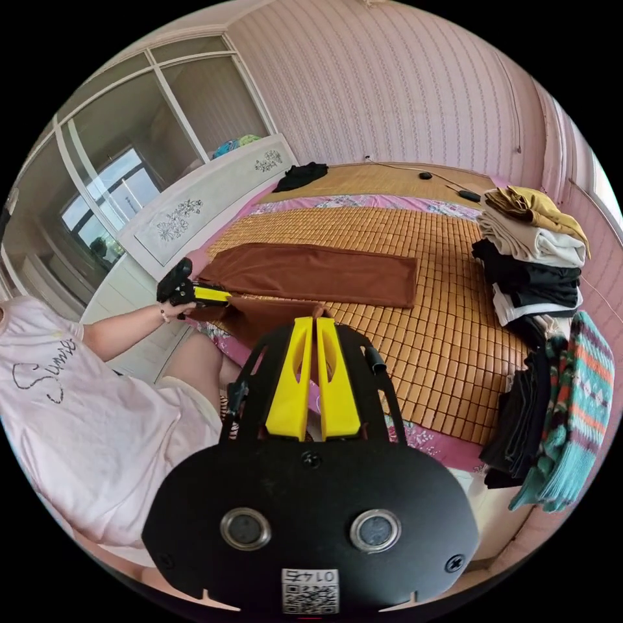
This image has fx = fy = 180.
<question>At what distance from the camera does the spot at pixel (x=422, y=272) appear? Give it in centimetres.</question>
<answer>Approximately 46.6 centimetres</answer>
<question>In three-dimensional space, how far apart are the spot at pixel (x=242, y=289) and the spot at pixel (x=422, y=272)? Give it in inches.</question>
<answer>Approximately 23.4 inches</answer>
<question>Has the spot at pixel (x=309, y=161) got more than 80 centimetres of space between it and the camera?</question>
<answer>Yes</answer>
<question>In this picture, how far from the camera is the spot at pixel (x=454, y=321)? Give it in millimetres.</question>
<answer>Approximately 360 millimetres</answer>
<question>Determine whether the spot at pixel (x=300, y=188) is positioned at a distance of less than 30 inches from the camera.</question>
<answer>No</answer>
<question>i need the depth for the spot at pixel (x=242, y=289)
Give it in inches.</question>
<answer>Approximately 24.6 inches</answer>
